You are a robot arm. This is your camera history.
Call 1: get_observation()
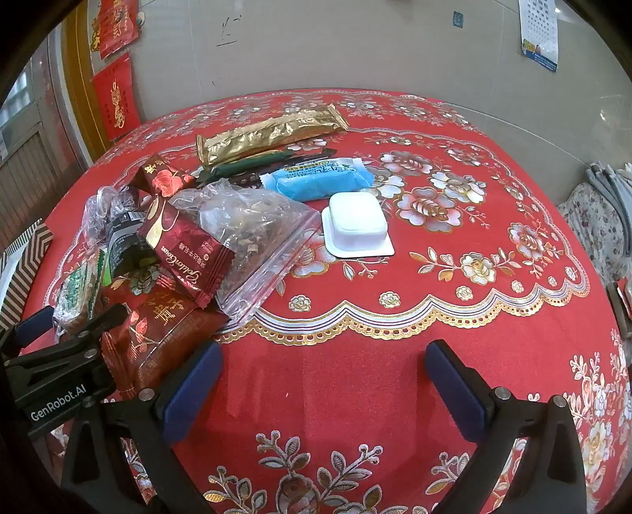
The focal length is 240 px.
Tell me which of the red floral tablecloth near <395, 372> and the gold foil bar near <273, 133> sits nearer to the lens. The red floral tablecloth is closer.
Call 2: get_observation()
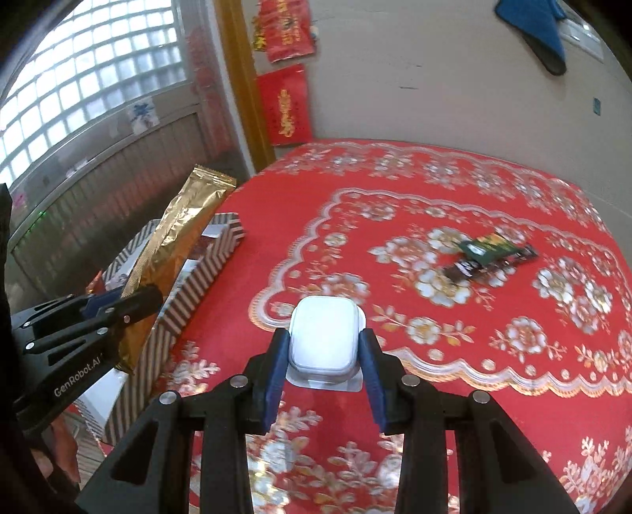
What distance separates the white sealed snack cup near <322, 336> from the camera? The depth is 0.117 metres.
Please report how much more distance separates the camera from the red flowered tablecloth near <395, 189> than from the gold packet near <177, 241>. About 0.215 metres.
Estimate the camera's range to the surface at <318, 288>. That's 0.248 metres.
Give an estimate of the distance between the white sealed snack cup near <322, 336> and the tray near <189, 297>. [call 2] Roughly 0.190 metres.
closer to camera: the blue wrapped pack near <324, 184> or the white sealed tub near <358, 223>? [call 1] The nearer one is the white sealed tub.
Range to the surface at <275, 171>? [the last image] Somewhere near 0.508 metres.
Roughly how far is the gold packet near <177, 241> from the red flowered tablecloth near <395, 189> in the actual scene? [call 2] I get 0.332 metres.
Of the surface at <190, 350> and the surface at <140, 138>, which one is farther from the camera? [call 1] The surface at <140, 138> is the more distant one.
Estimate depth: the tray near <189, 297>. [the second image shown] Close to 0.239 metres.
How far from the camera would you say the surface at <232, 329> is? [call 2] The camera is 0.226 metres from the surface at <232, 329>.
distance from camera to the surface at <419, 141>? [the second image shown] Estimated at 0.549 metres.
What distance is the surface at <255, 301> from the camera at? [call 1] It's about 0.129 metres away.
